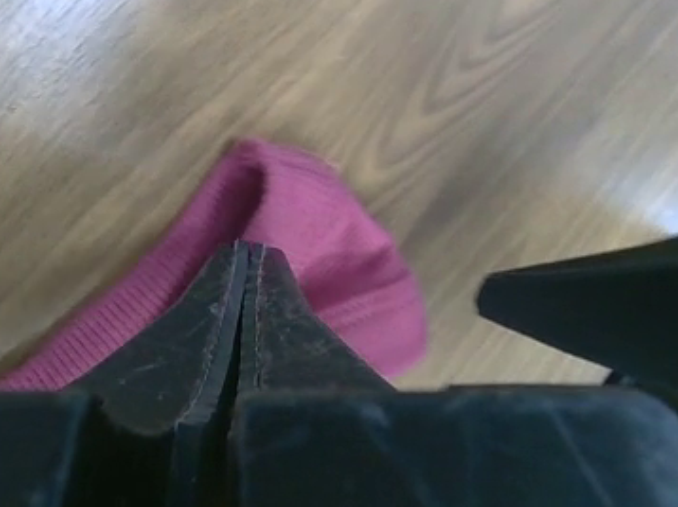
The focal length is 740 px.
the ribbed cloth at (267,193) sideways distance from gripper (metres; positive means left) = -0.003
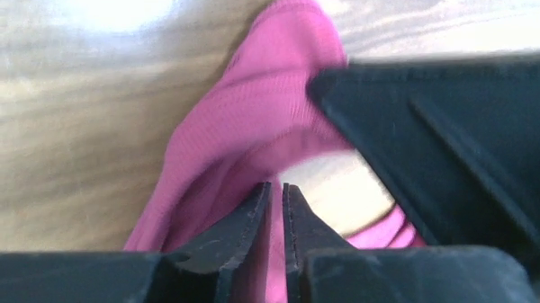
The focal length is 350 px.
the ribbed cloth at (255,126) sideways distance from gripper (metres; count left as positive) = 0.006
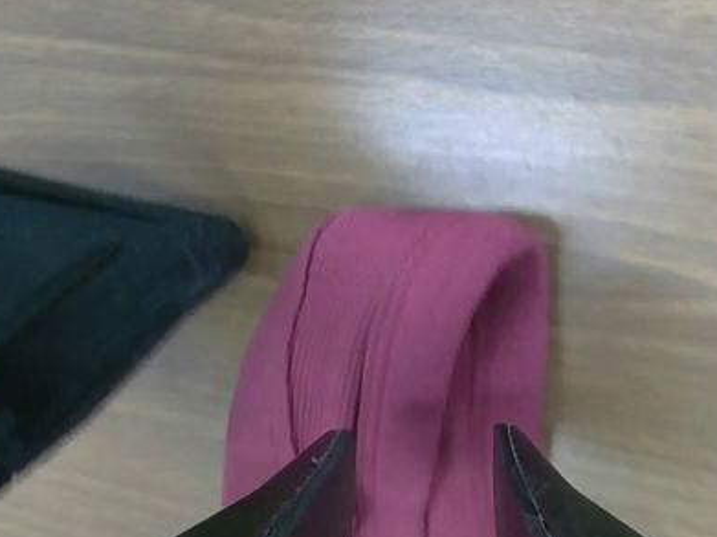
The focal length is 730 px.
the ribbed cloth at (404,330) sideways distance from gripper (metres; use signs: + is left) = 0.005
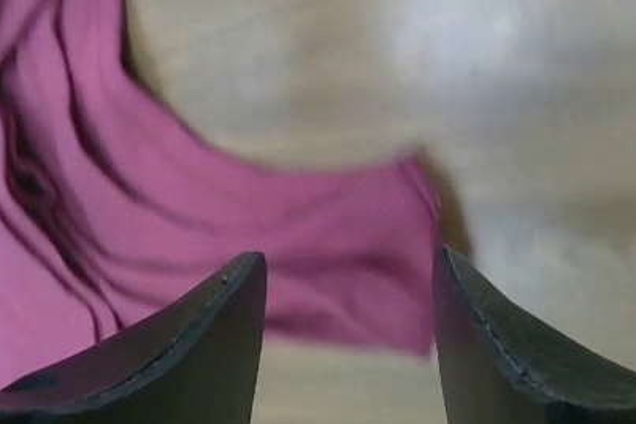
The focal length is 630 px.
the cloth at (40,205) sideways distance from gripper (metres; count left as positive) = 0.153
